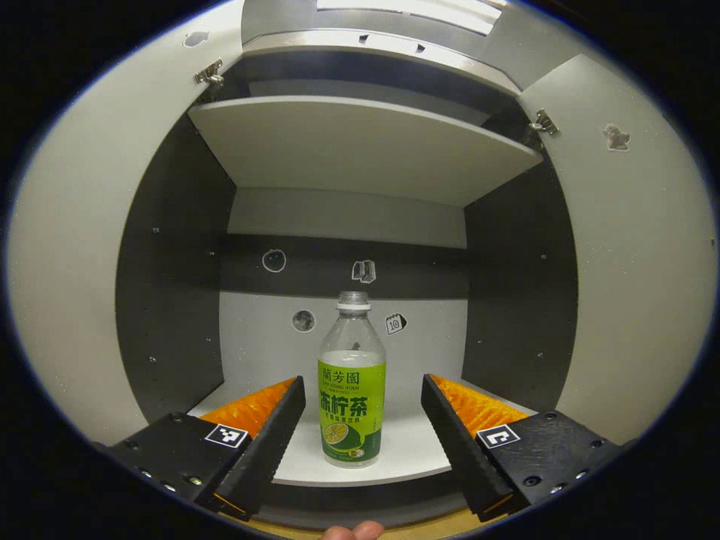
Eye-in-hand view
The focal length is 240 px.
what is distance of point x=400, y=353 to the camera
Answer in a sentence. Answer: Point x=400, y=353 sits about 416 mm away.
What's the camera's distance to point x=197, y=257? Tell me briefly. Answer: Approximately 280 mm.
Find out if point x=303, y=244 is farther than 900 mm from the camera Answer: no
